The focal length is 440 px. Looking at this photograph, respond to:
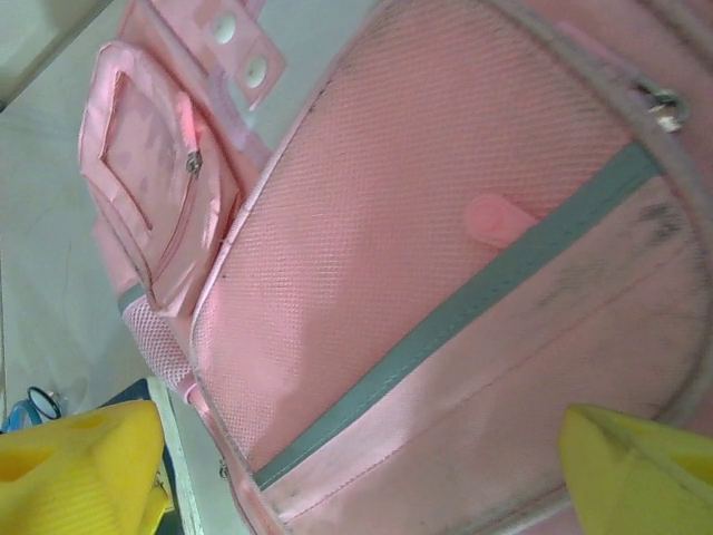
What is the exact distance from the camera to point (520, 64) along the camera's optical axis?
11.8 centimetres

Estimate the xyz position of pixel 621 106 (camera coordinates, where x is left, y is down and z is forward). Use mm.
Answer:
(-64, -39, 104)

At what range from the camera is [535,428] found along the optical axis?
117mm

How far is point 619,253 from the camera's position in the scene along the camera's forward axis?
103 millimetres

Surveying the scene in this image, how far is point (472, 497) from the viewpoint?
13.0 centimetres

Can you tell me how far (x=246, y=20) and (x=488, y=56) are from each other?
120 millimetres

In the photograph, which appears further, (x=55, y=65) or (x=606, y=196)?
(x=55, y=65)

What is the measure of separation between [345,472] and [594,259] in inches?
4.72

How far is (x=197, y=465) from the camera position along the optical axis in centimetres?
33.8

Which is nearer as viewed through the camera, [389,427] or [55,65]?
[389,427]

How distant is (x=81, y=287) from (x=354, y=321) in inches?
16.16

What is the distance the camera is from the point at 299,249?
173 millimetres

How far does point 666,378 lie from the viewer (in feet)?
0.329

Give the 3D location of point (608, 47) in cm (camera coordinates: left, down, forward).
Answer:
(-6.9, -5.9, 11.7)

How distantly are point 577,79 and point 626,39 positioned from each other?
2.0 centimetres

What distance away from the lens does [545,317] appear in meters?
0.114

